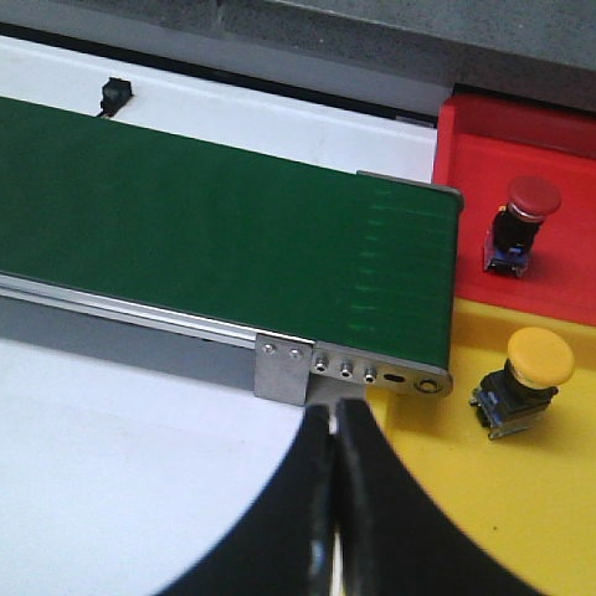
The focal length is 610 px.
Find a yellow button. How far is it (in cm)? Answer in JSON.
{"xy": [541, 356], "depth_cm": 34.0}
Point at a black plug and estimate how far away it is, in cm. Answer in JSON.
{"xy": [117, 92], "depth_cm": 56.3}
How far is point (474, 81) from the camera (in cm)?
55.2
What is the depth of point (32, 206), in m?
0.380
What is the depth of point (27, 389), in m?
0.378
